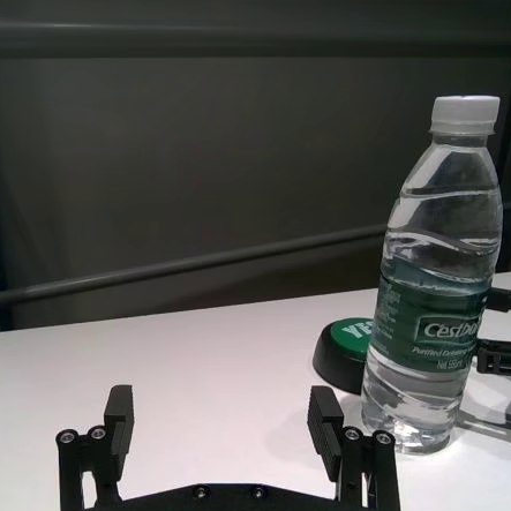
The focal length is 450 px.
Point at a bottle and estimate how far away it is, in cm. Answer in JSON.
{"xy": [431, 312], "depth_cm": 27.8}
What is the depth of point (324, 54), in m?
0.775
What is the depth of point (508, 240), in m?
1.175
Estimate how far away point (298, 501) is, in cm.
10.6
